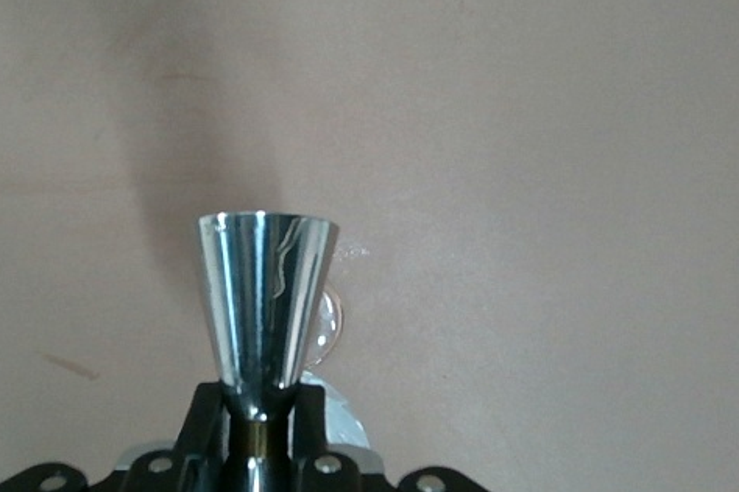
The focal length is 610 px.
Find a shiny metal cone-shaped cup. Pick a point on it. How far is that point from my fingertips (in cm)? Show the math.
Where the fingertips would meet: at (258, 443), depth ≈ 16.4 cm
Shiny metal cone-shaped cup: at (265, 262), depth ≈ 14.3 cm
Forward = object depth - fingertip depth = 14.3 - 16.4 = -2.1 cm
Right of the fingertips ≈ 0.3 cm
Down from the fingertips ≈ -5.1 cm
Distance = sqrt(forward^2 + right^2 + down^2) = sqrt((-2.1)^2 + 0.3^2 + (-5.1)^2) = 5.5 cm
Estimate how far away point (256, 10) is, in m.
0.32
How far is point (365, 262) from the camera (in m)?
0.35
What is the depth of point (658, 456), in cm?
38.1
